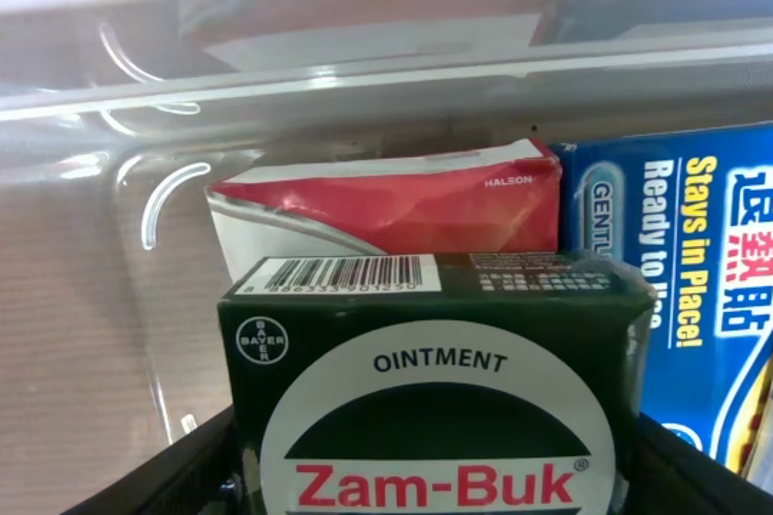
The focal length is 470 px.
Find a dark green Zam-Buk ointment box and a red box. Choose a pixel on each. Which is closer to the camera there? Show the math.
Dark green Zam-Buk ointment box: pixel (435, 386), depth ≈ 6.7 cm
Red box: pixel (387, 208), depth ≈ 8.9 cm
Comparison: 6.7 < 8.9
Answer: dark green Zam-Buk ointment box
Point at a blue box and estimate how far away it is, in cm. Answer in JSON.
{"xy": [729, 288], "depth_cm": 9.7}
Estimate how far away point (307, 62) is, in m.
0.120
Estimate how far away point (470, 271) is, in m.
0.076
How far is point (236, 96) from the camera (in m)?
0.123
